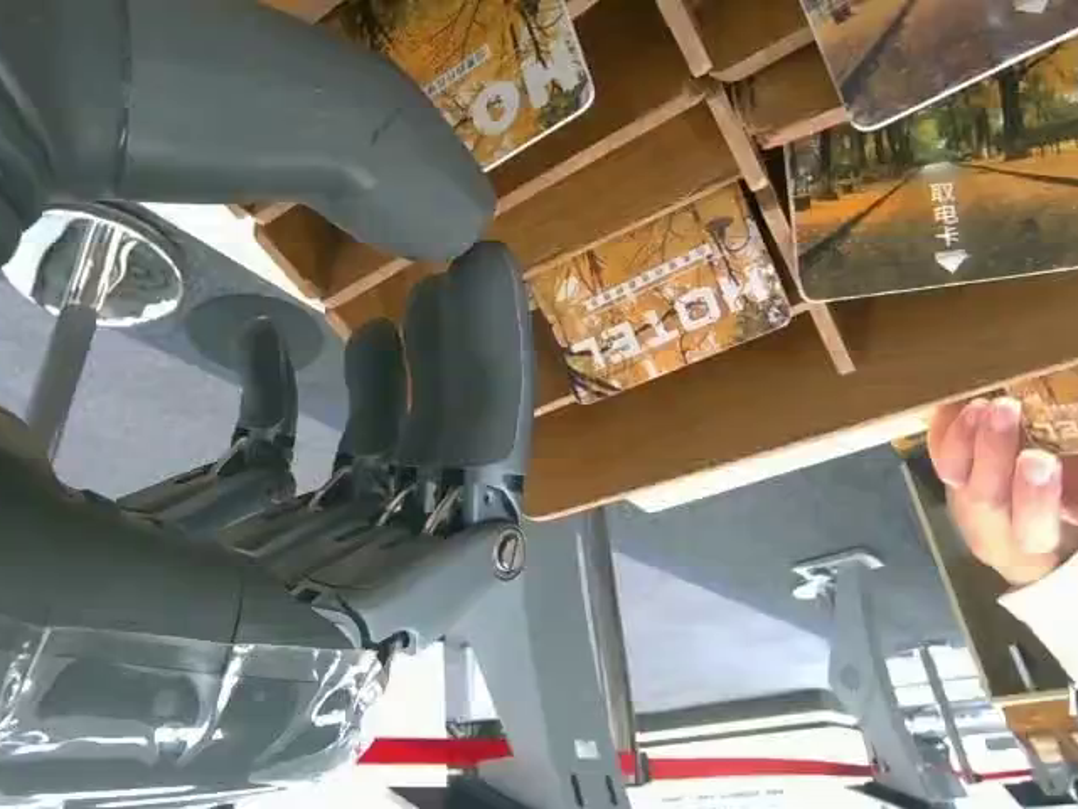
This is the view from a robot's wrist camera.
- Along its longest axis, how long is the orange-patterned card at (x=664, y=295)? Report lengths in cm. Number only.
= 5.3
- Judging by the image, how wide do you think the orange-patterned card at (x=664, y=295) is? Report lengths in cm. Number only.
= 3.6
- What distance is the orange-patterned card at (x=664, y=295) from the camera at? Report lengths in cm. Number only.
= 17.7
